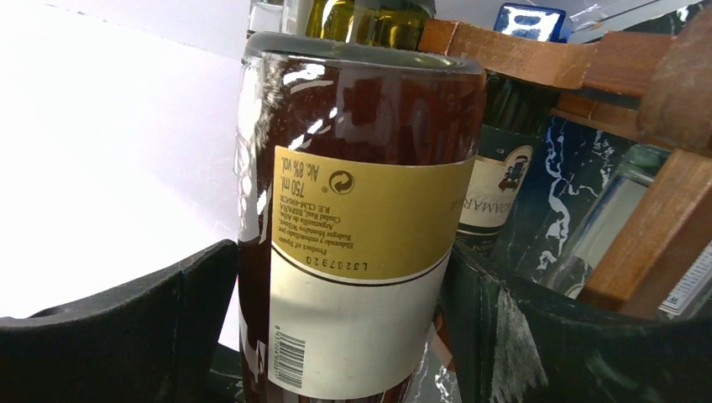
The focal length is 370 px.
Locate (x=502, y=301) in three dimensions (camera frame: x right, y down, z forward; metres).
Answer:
(0.035, 0.023, 0.087)

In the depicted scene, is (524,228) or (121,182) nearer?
(524,228)

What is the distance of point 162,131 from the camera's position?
1.924 ft

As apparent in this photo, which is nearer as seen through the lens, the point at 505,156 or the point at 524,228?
the point at 505,156

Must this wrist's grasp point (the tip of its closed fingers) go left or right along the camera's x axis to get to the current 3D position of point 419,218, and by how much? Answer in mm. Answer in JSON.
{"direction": "right", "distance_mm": 25}

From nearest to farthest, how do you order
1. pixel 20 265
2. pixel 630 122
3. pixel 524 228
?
pixel 630 122 → pixel 524 228 → pixel 20 265

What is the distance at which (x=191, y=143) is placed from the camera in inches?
23.89

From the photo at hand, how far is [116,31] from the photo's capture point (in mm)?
550

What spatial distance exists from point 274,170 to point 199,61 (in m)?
0.610

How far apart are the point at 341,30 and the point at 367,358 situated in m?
0.155

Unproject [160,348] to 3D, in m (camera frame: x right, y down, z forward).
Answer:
(-0.048, 0.035, 0.089)

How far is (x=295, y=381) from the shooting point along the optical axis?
0.378 feet

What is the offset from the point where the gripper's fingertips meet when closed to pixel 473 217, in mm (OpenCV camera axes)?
(90, -9, 108)

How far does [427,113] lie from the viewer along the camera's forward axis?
0.086 m

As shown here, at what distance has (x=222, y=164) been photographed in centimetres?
62.9

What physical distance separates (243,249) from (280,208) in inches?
1.06

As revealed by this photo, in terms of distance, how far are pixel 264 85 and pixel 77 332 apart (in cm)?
6.3

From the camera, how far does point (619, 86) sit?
0.318ft

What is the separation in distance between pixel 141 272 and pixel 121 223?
0.084 metres

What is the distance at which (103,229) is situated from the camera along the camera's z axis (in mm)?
560

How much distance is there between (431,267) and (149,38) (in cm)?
64.4

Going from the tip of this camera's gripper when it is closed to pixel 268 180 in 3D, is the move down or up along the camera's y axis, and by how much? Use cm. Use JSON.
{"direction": "up", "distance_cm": 2.4}

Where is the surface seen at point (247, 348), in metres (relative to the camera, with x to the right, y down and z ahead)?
(-0.038, 0.050, 0.126)

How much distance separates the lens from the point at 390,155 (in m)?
0.088

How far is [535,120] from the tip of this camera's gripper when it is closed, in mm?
172

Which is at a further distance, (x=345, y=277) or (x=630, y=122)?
(x=630, y=122)

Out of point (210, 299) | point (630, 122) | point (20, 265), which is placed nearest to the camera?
point (210, 299)
